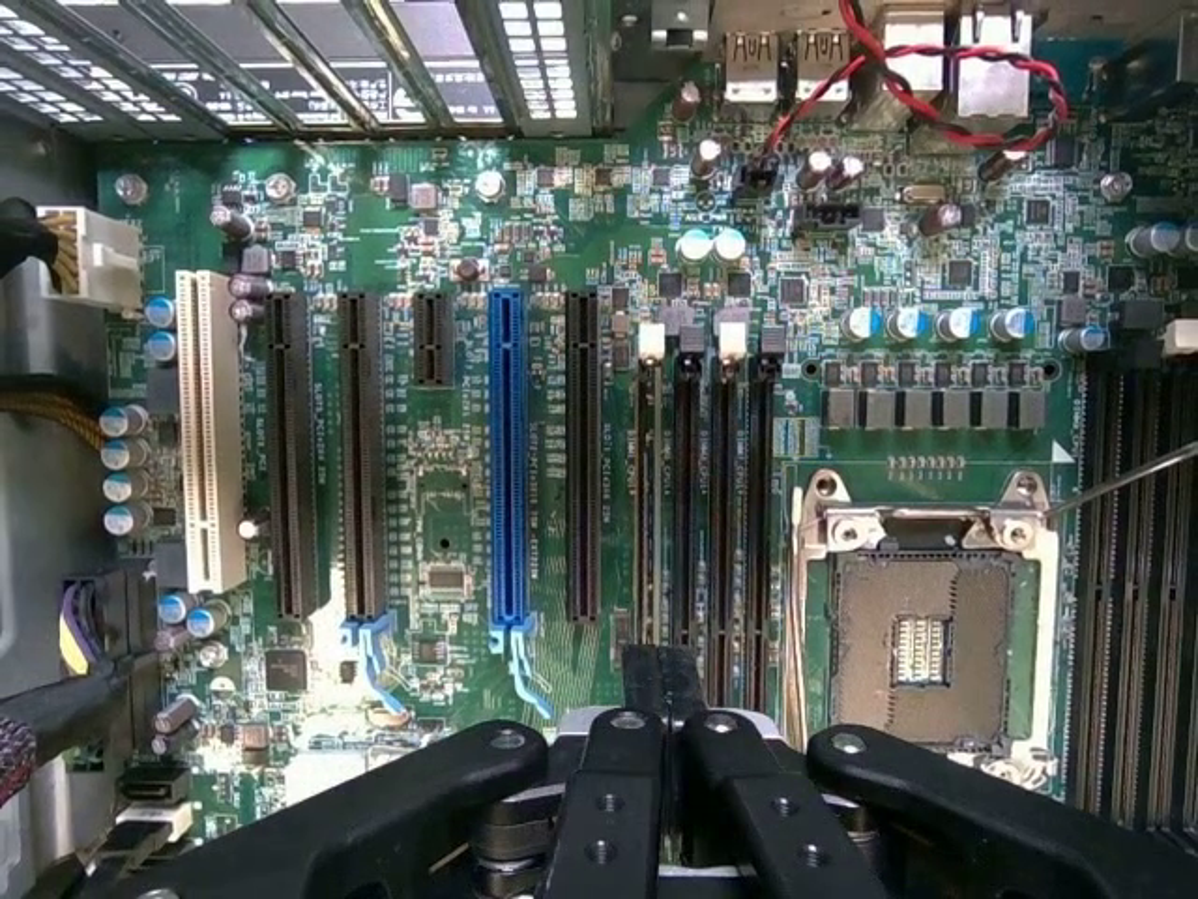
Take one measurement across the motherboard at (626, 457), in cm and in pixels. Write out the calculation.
Physical size ≈ 26.8 cm
Edges: (112, 483), (1084, 434)
Apparent size = √((1084 − 112)² + (483 − 434)²) = 973 px
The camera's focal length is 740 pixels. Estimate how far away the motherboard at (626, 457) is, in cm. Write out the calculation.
Distance from the camera = focal length × physical size ÷ apparent size = 740 × 26.8 ÷ 973 = 20.4 cm
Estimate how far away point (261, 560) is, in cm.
20.9
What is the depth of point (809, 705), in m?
0.209
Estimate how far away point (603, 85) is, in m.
0.171
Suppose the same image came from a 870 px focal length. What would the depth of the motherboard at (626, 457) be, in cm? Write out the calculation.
Distance from the camera = focal length × physical size ÷ apparent size = 870 × 26.8 ÷ 973 = 24.0 cm
